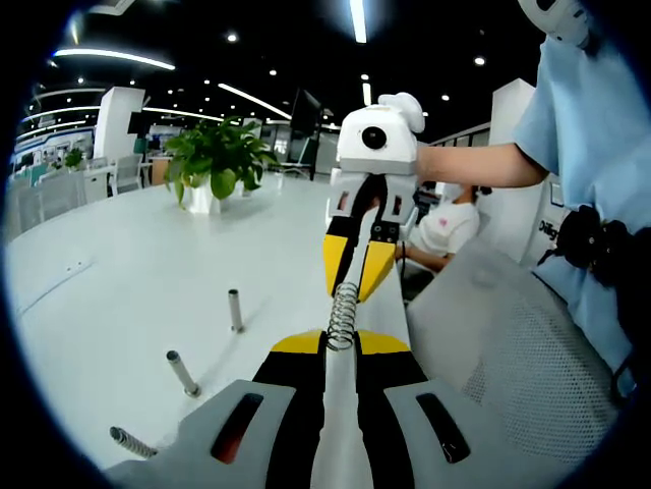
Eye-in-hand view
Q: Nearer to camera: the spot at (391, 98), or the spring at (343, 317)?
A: spring at (343, 317)
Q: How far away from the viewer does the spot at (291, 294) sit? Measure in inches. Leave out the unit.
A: 12.5
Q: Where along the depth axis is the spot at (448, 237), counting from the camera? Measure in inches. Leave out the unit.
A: 36.3
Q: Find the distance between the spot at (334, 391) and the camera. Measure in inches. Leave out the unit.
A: 6.9
